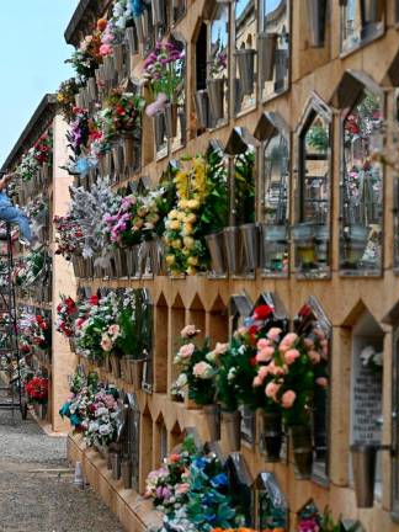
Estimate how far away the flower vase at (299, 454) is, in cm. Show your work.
Edges: (299, 425), (305, 477)
Actual size ≈ 22.9 cm
Size in the image = √((305 − 299)² + (477 − 425)²) = 52 px
Focal length ≈ 1440 px
Distance from the camera = focal length × actual size ÷ size in the image = 1440 × 22.9 ÷ 52 = 634.2 cm
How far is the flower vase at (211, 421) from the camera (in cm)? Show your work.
Edges: (211, 405), (214, 441)
Actual size ≈ 19.5 cm
Size in the image = √((214 − 211)² + (441 − 405)²) = 36 px
Distance from the camera = focal length × actual size ÷ size in the image = 1440 × 19.5 ÷ 36 = 780.0 cm
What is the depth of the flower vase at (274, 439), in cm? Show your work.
Edges: (273, 413), (271, 461)
Actual size ≈ 21.5 cm
Size in the image = √((273 − 271)² + (461 − 413)²) = 48 px
Distance from the camera = focal length × actual size ÷ size in the image = 1440 × 21.5 ÷ 48 = 645.0 cm
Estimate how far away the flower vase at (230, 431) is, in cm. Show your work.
Edges: (230, 411), (230, 452)
Actual size ≈ 20.7 cm
Size in the image = 452 − 411 = 41 px
Distance from the camera = focal length × actual size ÷ size in the image = 1440 × 20.7 ÷ 41 = 727.0 cm
